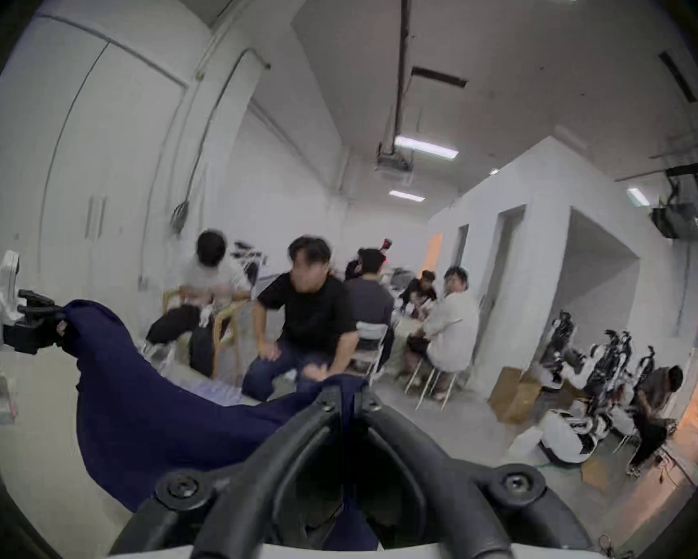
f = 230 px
Need depth of the spot at x=172, y=327 from the camera.
(1) 11.82 m (2) 5.59 m (3) 1.25 m (4) 2.64 m
-> 3
Is the spot at x=218, y=150 less than 0.92 m out from the lens?
(1) No (2) Yes
-> 1
How much distance separates the camera from the spot at x=329, y=316?
(1) 4.15 m (2) 2.24 m (3) 7.69 m (4) 1.21 m
-> 4
Estimate depth: the spot at x=332, y=158.
(1) 7.93 m (2) 17.78 m (3) 11.88 m (4) 5.30 m
-> 1
The spot at x=256, y=173 or the spot at x=145, y=332, which one's closer?
(1) the spot at x=256, y=173 (2) the spot at x=145, y=332
-> 2
